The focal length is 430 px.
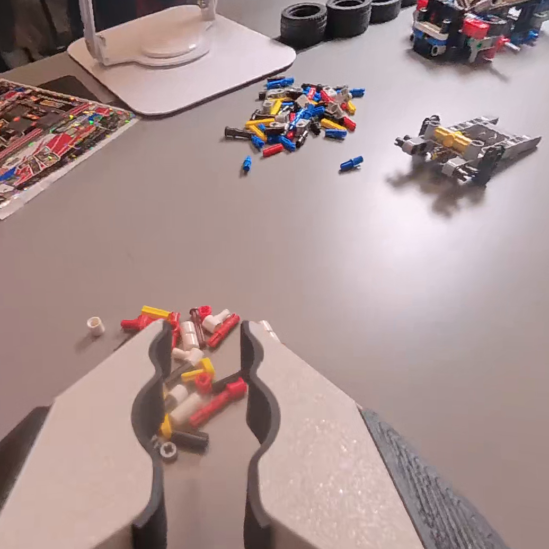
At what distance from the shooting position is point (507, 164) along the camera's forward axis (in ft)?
1.088

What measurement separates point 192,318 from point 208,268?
0.144 feet

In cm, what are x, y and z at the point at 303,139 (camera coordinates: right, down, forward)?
(1.8, -9.6, 35.8)

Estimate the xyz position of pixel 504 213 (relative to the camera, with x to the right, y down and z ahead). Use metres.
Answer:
(0.134, -0.031, 0.295)

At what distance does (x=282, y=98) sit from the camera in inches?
15.83

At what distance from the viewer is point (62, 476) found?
0.067 meters

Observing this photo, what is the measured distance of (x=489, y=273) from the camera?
0.258m

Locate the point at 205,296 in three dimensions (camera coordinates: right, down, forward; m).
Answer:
(-0.041, 0.014, 0.246)

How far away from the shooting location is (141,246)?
27.7cm

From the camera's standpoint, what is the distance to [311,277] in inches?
10.11

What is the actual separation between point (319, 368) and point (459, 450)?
2.70 inches

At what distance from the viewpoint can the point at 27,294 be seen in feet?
0.805

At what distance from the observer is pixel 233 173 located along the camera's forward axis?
0.333 meters

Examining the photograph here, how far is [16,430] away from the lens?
7.6cm
